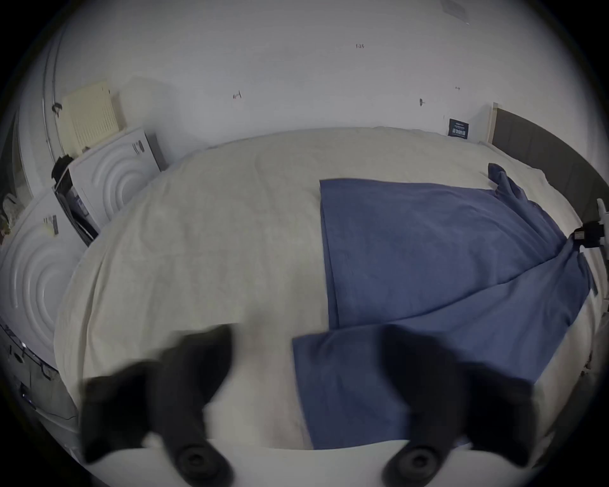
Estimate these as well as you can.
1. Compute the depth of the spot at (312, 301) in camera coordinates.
0.163 metres
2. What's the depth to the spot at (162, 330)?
0.148 metres
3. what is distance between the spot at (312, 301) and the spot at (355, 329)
0.048 metres
